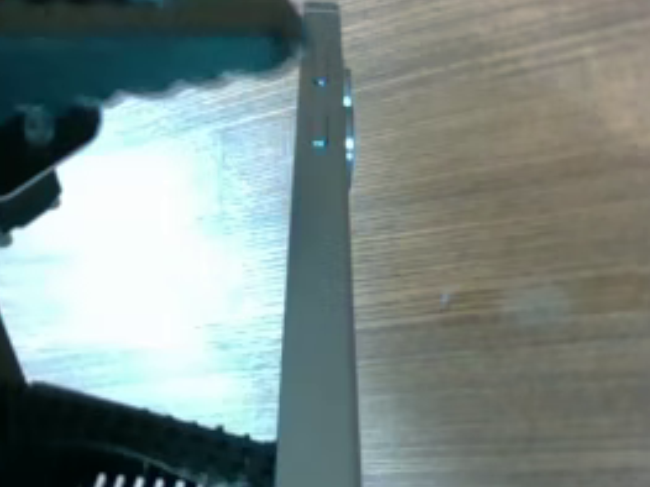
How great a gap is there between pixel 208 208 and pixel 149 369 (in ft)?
0.280

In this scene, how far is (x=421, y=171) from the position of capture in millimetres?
359

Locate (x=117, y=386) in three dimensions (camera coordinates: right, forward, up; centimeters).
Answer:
(-10.5, 40.1, -7.3)

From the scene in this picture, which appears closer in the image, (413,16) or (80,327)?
(413,16)

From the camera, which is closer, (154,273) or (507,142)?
(507,142)

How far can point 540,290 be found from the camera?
336 mm

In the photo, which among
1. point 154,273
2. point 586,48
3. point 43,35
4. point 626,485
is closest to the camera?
point 43,35

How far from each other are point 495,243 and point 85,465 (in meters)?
0.219

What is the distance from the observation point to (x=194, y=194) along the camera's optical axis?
1.305ft

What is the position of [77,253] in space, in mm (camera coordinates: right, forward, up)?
(-130, 418, -6)

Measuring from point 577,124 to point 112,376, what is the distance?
251 millimetres

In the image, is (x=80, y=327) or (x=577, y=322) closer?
(x=577, y=322)

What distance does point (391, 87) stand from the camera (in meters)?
0.369

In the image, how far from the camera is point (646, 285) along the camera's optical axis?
322 millimetres

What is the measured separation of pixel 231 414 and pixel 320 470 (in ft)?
1.008

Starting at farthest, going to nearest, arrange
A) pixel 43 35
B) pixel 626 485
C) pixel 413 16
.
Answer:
pixel 413 16, pixel 626 485, pixel 43 35

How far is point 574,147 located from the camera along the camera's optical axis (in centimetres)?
33.8

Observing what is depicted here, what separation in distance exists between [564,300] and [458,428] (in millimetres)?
70

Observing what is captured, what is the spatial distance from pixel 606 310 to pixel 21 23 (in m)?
0.282

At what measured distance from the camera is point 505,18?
0.354 m

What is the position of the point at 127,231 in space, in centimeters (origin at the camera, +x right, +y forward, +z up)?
(-10.1, 40.9, 0.6)

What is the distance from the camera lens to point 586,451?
0.323 meters

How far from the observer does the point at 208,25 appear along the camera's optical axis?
0.327 ft
